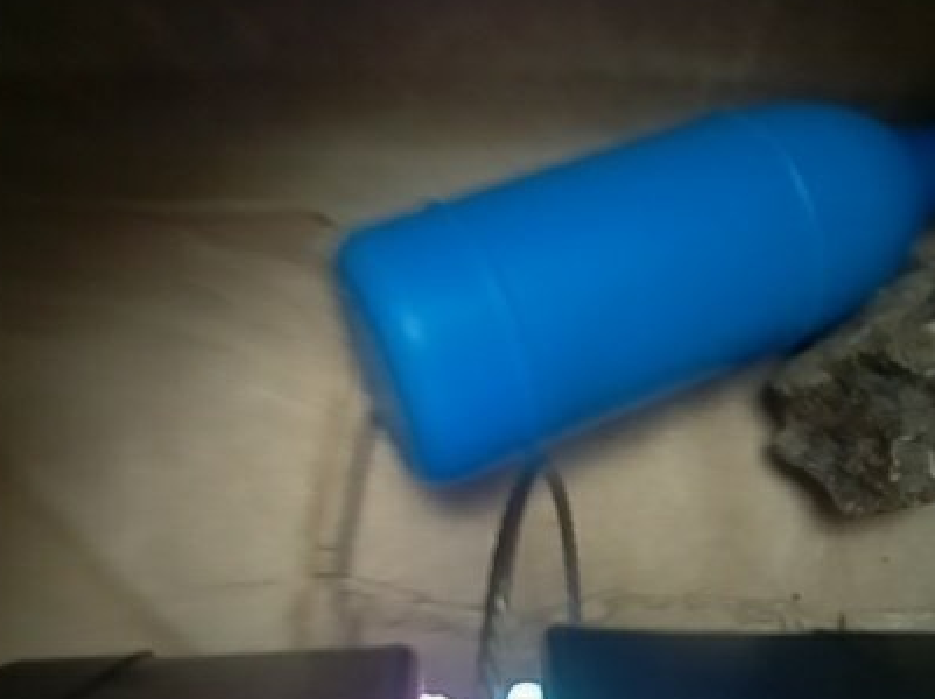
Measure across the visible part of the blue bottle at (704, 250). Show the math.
Physical size ≈ 3.1 cm
Endpoints: (665, 131), (742, 363)
Apparent size = √((742 − 665)² + (363 − 131)²) = 244 px
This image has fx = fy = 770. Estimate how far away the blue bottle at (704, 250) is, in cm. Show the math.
Distance = focal length × physical size / apparent size = 770 × 3.1 / 244 = 9.8 cm
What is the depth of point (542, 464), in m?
0.114
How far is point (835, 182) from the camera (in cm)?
9.3
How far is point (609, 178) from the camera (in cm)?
9.2
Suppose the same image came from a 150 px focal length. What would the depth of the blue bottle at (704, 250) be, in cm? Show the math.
Distance = focal length × physical size / apparent size = 150 × 3.1 / 244 = 1.9 cm
